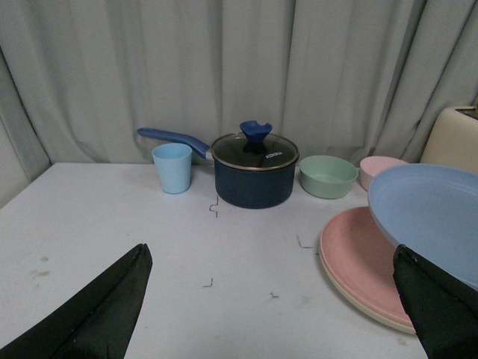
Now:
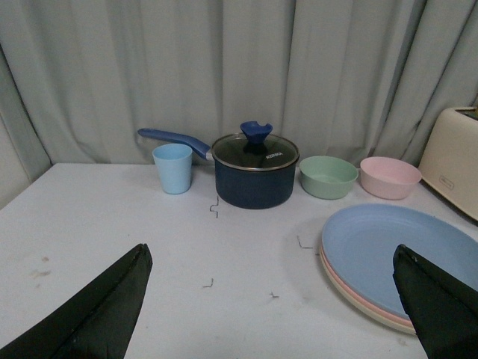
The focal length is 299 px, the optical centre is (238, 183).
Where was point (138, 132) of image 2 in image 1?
[138, 132]
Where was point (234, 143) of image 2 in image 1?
[234, 142]
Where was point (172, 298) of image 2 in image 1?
[172, 297]
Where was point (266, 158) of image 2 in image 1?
[265, 157]
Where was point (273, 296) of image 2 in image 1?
[273, 296]
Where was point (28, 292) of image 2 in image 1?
[28, 292]
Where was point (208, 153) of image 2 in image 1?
[208, 153]
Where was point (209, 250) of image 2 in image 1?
[209, 249]
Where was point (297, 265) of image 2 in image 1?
[297, 264]
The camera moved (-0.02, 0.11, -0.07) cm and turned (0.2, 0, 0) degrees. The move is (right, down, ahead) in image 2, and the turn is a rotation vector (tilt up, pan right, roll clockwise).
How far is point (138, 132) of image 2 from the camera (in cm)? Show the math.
Same point in image 1: (138, 132)
Lens distortion: small
Without the rotation = (138, 132) rotated by (-0.2, 0, 0) degrees = (138, 133)
Shift in y = 133 - 132 = 1 px, too small to triangulate
Depth: about 63.8 cm
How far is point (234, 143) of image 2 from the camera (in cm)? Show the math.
Same point in image 1: (234, 142)
Lens distortion: small
Without the rotation = (234, 142) rotated by (-0.2, 0, 0) degrees = (234, 143)
Shift in x = 234 - 234 = 0 px, too small to triangulate
Depth: about 58.4 cm
